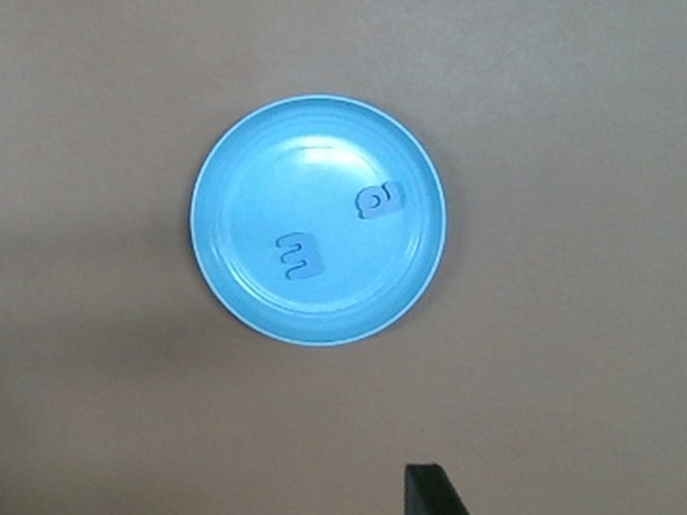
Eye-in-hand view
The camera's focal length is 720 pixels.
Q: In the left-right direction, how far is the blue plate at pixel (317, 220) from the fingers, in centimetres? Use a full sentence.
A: To be in line with the blue plate at pixel (317, 220), the fingertips should slide 7.5 centimetres right.
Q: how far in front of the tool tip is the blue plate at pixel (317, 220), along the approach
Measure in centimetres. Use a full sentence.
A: Along the tool axis, the blue plate at pixel (317, 220) sits beyond the tool tip by 41.7 centimetres.
